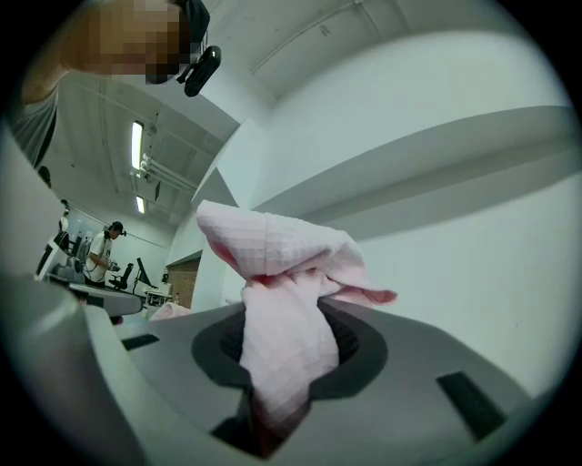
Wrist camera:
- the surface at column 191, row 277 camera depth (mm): 1387
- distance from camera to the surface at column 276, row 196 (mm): 432
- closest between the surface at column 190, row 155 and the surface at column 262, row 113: surface at column 262, row 113
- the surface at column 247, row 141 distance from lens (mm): 649
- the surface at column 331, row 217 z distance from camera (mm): 454
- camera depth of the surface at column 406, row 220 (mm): 295
